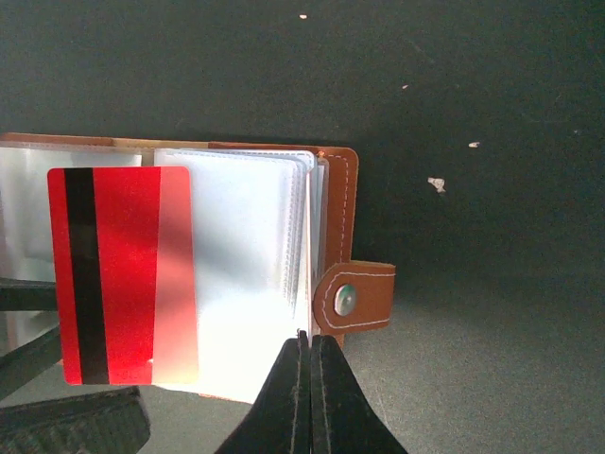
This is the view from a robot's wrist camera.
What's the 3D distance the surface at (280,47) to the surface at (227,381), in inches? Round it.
Around 5 inches
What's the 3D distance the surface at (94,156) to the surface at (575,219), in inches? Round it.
Around 7 inches
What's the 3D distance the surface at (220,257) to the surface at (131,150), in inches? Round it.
Around 2 inches
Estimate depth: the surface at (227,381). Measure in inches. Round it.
Around 6 inches
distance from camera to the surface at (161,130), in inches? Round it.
Around 6 inches
